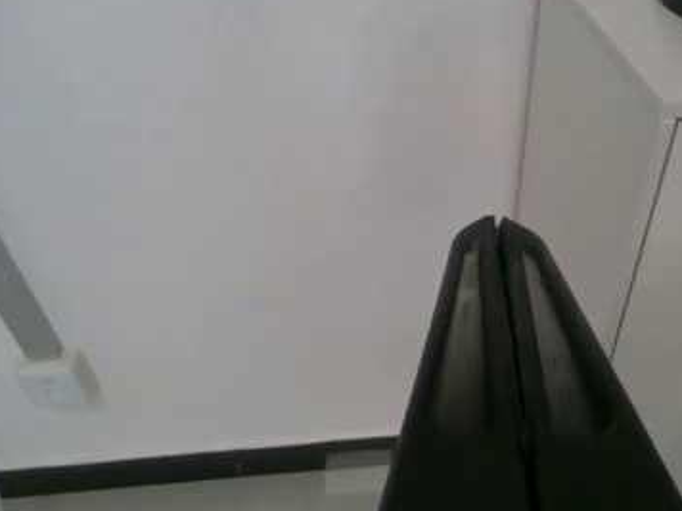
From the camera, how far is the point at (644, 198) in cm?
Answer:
30.4 centimeters
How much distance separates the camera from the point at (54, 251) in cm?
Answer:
67.2 centimeters
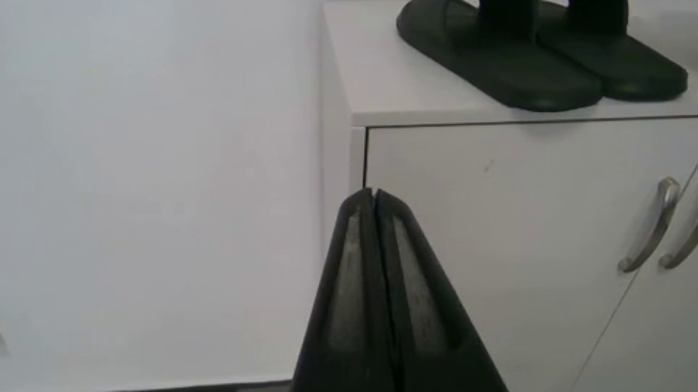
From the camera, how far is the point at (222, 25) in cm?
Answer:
49.1 centimeters
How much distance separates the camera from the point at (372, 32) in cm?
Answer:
38.1 centimeters
